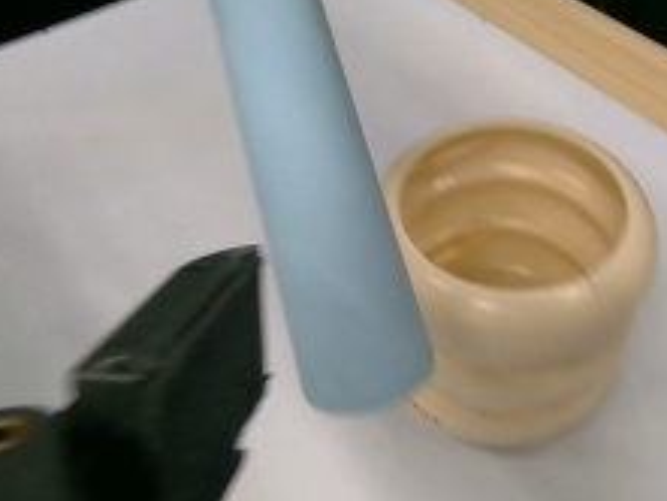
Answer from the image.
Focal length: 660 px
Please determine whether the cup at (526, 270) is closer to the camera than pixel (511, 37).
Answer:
Yes
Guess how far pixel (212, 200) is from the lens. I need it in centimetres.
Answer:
37.6 cm
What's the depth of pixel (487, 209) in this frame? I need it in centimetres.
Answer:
27.4 cm
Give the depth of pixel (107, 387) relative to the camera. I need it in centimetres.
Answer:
6.8 cm
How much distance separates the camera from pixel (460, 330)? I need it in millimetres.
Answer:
203 mm
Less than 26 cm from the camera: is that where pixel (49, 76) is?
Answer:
No
